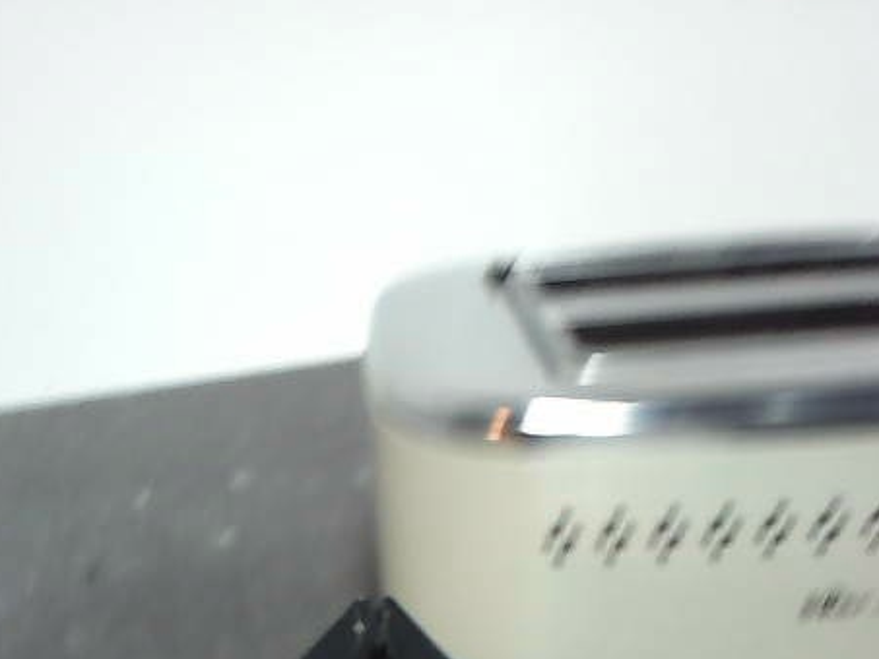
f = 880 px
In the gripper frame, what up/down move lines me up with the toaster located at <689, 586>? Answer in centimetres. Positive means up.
-4.1
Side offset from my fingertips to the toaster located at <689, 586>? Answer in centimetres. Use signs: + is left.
-8.1
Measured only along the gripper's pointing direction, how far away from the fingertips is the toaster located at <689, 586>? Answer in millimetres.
86
